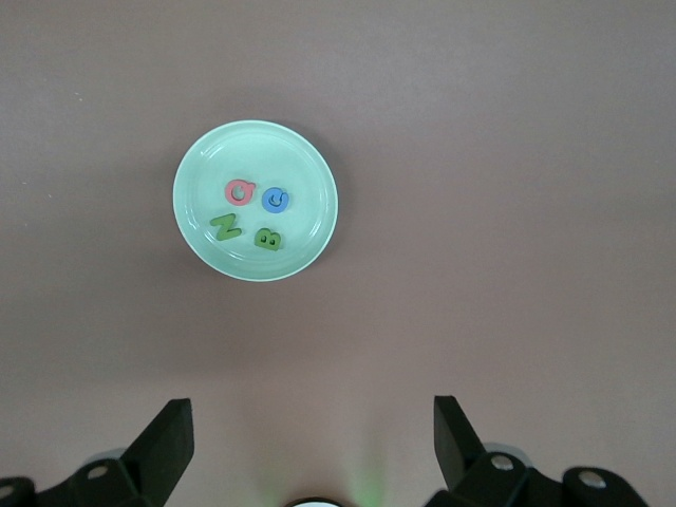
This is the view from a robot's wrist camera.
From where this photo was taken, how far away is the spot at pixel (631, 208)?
539 mm
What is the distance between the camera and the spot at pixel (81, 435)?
624 mm
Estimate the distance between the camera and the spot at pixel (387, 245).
544 mm
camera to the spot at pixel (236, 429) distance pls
630 mm
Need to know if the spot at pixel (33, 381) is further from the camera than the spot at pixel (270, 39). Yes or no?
yes
